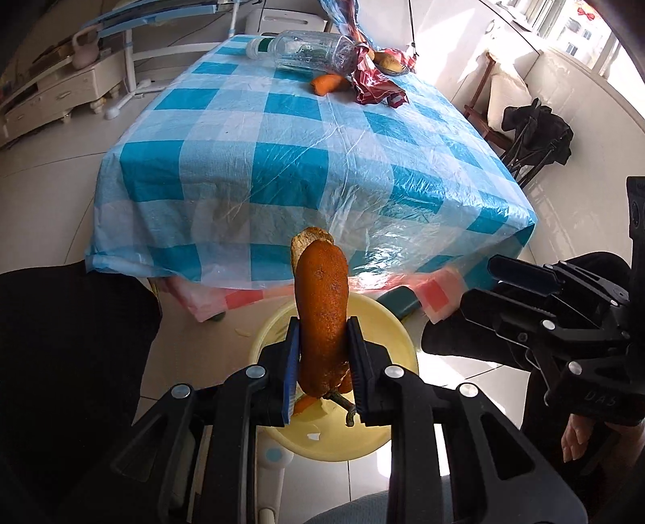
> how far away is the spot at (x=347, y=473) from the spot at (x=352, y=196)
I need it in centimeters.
53.9
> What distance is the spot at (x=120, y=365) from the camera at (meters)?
0.168
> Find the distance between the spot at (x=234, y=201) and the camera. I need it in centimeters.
18.0
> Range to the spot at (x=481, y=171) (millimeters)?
251
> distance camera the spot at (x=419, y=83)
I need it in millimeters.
422
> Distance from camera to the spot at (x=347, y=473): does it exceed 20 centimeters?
yes
